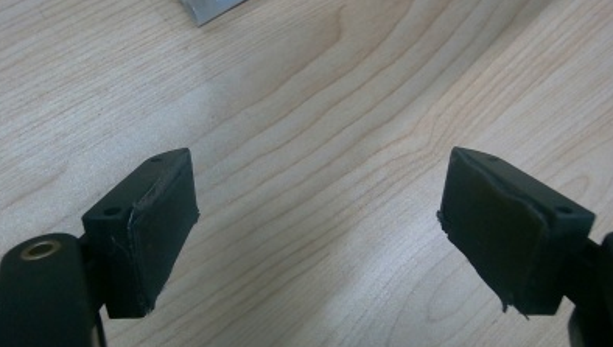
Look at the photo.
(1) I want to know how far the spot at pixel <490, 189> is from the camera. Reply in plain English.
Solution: The spot at pixel <490, 189> has a depth from the camera of 8.3 centimetres.
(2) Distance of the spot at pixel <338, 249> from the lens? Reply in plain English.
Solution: Relative to the camera, the spot at pixel <338, 249> sits at a depth of 13.4 centimetres.
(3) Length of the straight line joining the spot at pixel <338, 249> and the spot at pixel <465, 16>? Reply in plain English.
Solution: The 3D distance between the spot at pixel <338, 249> and the spot at pixel <465, 16> comes to 13.3 centimetres.
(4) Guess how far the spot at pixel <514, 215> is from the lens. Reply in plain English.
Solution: Measured from the camera, the spot at pixel <514, 215> is 7.6 centimetres away.
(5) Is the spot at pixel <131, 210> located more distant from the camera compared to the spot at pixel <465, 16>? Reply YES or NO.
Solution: NO
